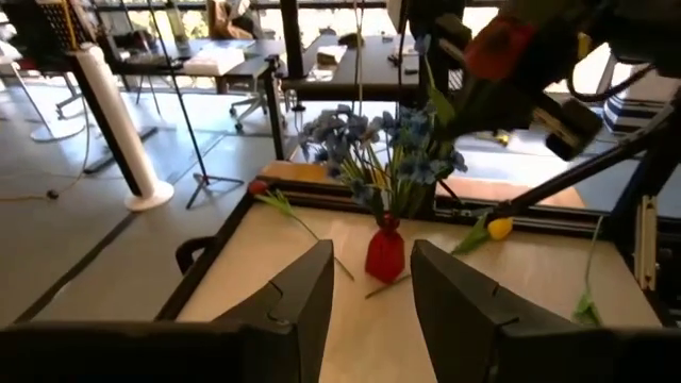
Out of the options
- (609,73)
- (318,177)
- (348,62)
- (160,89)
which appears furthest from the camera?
(160,89)

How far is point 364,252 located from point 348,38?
3.019 feet

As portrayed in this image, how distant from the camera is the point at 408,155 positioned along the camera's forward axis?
429 mm

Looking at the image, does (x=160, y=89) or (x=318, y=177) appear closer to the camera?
(x=318, y=177)

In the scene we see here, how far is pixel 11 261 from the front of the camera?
1.735 m

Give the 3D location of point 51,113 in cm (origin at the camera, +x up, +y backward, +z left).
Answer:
(72.9, -303.8, 260.2)

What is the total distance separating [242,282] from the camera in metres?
0.590

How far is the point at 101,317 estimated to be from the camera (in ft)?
4.756

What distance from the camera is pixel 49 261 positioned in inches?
67.76

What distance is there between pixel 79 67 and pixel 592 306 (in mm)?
2065

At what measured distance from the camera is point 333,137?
43.5cm

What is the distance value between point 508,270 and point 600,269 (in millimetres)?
161

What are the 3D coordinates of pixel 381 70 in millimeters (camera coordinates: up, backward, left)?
(376, -1041, -114)

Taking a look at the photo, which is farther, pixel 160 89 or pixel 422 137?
pixel 160 89

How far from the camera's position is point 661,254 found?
64.1cm

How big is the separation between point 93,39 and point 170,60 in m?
0.352

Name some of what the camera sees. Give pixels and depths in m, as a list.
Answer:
- red bud [255,186]: 0.762 m
- red vase [385,253]: 0.560 m

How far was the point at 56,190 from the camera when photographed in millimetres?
2210
